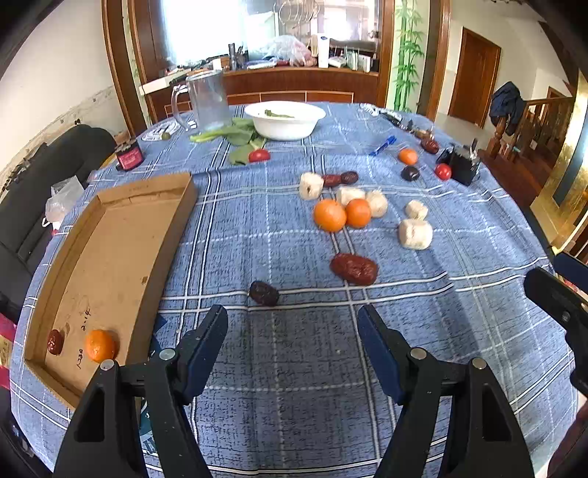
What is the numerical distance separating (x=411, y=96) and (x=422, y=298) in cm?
112.2

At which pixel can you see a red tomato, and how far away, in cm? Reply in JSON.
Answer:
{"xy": [442, 171], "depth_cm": 30.4}

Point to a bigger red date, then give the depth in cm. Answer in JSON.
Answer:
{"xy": [354, 269], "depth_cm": 19.3}

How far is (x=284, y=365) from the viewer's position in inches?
6.27

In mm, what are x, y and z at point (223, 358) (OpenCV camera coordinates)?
(-56, 90, 162)

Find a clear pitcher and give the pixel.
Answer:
[208, 99]

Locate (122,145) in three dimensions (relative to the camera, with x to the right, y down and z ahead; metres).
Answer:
(-0.360, -0.216, 0.340)

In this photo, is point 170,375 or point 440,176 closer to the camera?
point 170,375

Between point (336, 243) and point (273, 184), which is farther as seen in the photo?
point (273, 184)

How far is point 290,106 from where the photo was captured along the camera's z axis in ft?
1.363

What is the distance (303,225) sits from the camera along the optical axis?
0.252 m

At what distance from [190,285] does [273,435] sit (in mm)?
157

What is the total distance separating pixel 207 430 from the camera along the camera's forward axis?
12.1 centimetres

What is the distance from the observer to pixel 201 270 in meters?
0.217

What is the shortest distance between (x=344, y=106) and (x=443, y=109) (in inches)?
168.63

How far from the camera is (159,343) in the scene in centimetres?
16.6

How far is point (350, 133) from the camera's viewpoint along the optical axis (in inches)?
16.32

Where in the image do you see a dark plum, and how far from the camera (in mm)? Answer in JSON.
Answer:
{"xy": [410, 173], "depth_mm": 300}

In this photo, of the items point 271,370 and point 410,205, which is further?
point 410,205

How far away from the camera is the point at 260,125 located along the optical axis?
35.9 cm

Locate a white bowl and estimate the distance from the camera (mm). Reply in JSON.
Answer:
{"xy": [285, 120], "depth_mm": 329}

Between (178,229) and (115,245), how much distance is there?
0.113m
